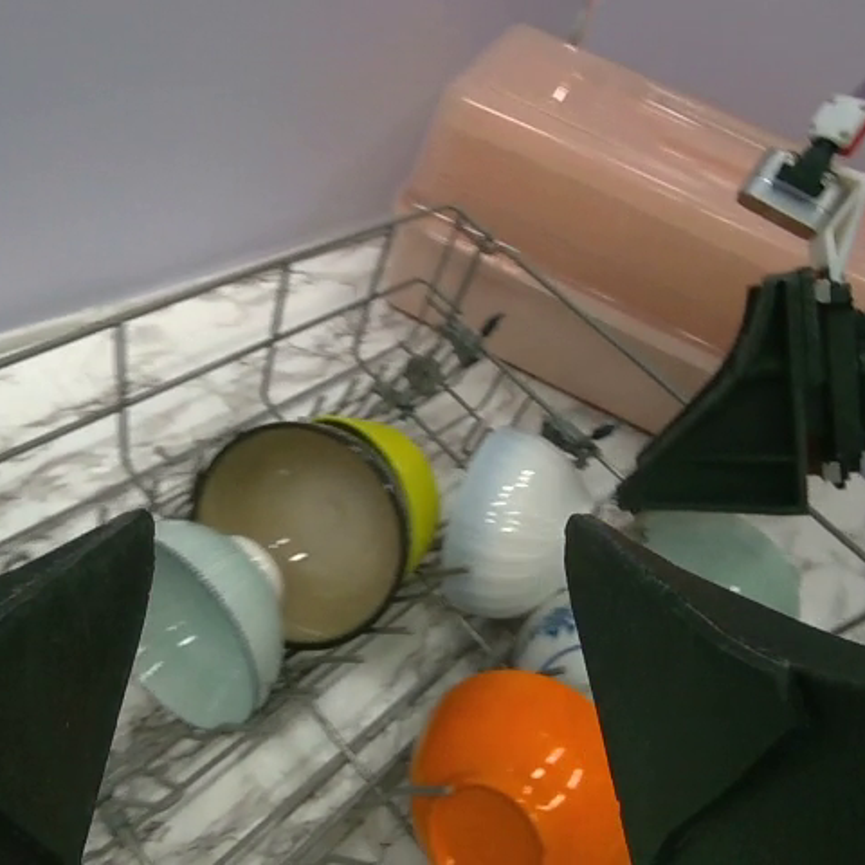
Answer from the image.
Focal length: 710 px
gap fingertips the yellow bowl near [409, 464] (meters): 0.247
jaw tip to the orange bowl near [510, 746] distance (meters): 0.207
